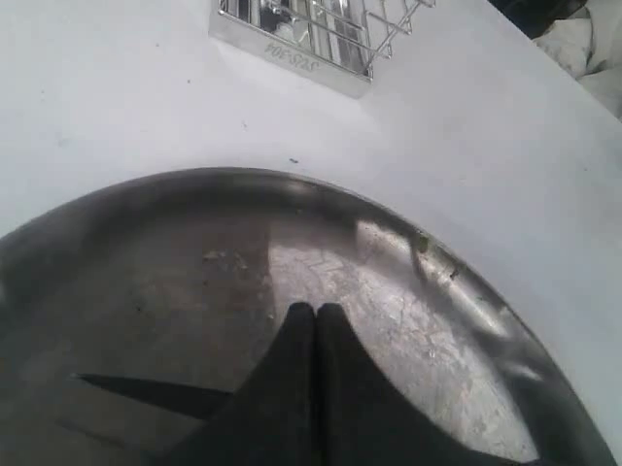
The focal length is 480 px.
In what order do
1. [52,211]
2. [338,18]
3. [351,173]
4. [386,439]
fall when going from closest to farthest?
1. [386,439]
2. [52,211]
3. [351,173]
4. [338,18]

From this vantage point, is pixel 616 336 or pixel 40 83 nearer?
pixel 40 83

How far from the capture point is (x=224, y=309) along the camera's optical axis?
166 millimetres

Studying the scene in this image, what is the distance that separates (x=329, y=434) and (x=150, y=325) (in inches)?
3.84

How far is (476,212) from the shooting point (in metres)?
0.298

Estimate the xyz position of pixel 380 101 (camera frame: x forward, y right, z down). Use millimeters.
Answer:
(325, 48, -75)

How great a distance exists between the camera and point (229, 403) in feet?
0.247

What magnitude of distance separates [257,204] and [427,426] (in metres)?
0.137

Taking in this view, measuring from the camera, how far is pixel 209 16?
0.918 feet

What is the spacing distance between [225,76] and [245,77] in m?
0.012

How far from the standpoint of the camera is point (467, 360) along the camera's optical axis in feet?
0.674

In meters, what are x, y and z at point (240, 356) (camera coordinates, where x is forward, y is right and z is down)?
(0.159, -0.023, 0.048)

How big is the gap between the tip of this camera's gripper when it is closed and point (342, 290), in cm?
7.8

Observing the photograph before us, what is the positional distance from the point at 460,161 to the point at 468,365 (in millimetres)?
163

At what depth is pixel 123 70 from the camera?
0.740 feet

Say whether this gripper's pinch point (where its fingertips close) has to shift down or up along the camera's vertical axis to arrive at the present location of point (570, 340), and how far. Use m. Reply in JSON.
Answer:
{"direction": "down", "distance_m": 0.039}

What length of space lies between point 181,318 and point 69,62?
133 mm

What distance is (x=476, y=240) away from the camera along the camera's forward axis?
0.916 feet

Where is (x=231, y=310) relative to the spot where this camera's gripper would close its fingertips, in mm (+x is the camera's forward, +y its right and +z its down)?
(48, -29, 3)

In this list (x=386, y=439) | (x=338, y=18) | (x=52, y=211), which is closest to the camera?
(x=386, y=439)

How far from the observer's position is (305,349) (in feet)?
0.301

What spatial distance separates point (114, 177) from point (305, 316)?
112mm

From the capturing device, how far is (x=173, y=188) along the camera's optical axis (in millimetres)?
175

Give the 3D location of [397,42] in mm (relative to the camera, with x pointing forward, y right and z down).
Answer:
(401, 73, -141)

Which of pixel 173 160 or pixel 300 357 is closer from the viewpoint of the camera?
pixel 300 357

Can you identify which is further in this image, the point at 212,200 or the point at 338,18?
the point at 338,18

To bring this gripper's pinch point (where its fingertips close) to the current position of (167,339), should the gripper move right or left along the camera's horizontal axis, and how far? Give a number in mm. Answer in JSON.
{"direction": "left", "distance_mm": 46}
